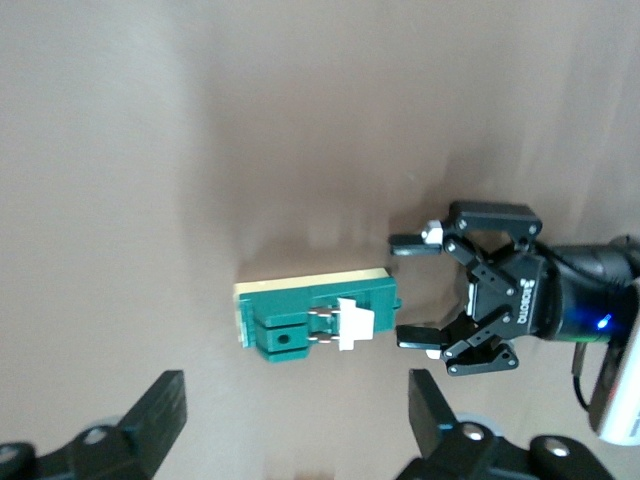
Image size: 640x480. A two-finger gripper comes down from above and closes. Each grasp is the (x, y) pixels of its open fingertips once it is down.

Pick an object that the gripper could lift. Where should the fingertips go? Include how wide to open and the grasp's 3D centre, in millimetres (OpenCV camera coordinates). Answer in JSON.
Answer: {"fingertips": [[313, 260], [326, 354]], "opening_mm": 89, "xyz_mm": [-2, 53, 300]}

